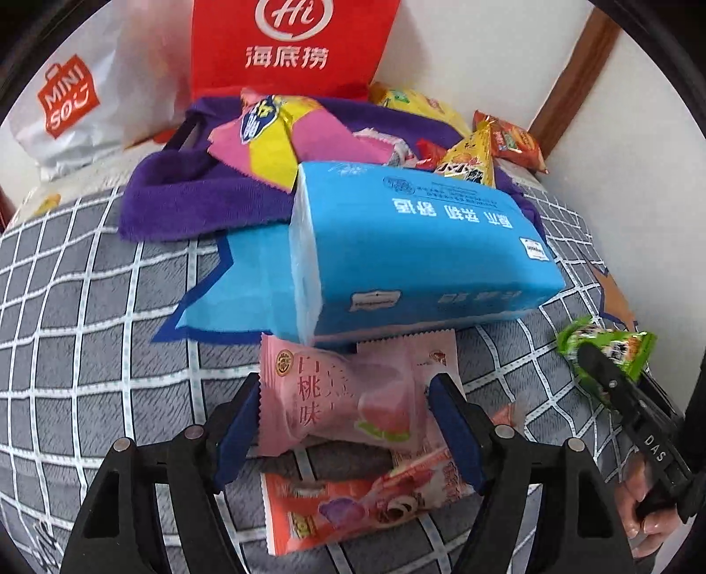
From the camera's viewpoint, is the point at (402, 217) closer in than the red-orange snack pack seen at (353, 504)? No
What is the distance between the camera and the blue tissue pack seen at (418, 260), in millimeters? 102 millimeters
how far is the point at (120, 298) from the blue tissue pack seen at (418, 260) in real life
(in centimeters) 16.3 centimeters
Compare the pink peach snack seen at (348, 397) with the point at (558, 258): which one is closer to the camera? The pink peach snack seen at (348, 397)
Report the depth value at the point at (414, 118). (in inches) 11.4 inches
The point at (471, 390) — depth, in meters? 0.140 meters
